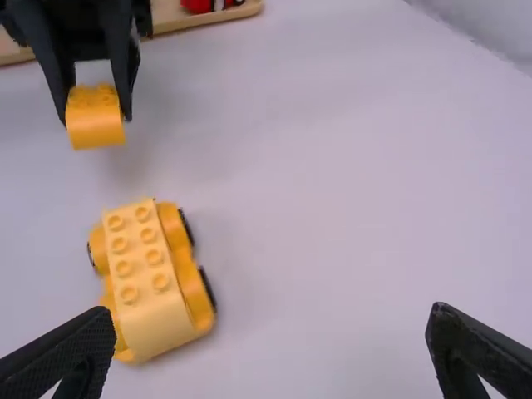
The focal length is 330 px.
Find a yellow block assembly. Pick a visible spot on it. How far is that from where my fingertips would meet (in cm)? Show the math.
Where the fingertips would meet: at (269, 322), depth: about 9.5 cm
Yellow block assembly: at (93, 115), depth: about 20.2 cm
Forward = object depth - fingertip depth = 20.2 - 9.5 = 10.7 cm
Right of the fingertips: about -10.9 cm
Down from the fingertips: about -8.9 cm
Total distance = sqrt(forward^2 + right^2 + down^2) = sqrt(10.7^2 + (-10.9)^2 + (-8.9)^2) = 17.7 cm
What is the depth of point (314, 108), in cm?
31.9
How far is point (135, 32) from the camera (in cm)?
25.1
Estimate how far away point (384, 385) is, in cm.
17.2
